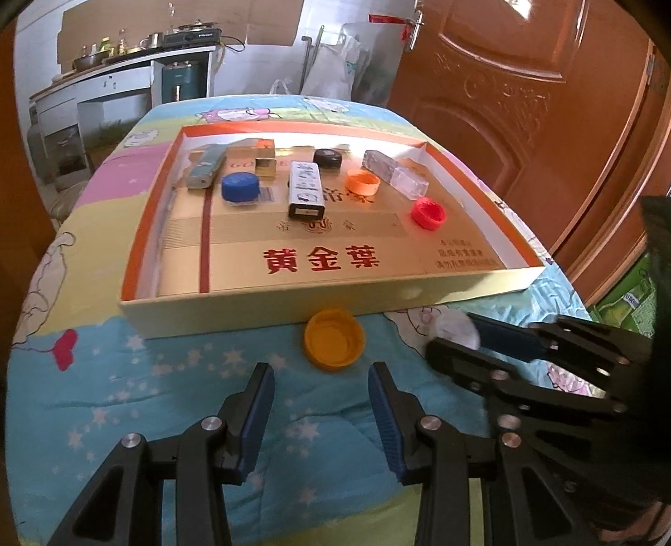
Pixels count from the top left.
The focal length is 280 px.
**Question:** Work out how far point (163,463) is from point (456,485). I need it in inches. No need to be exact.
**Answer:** 3 in

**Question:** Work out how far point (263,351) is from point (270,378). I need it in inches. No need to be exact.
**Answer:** 1 in

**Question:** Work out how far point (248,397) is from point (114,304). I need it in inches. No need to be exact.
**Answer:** 4 in

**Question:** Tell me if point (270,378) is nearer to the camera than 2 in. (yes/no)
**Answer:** No

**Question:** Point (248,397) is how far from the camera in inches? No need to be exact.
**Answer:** 3 in

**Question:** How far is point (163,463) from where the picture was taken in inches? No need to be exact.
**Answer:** 2 in

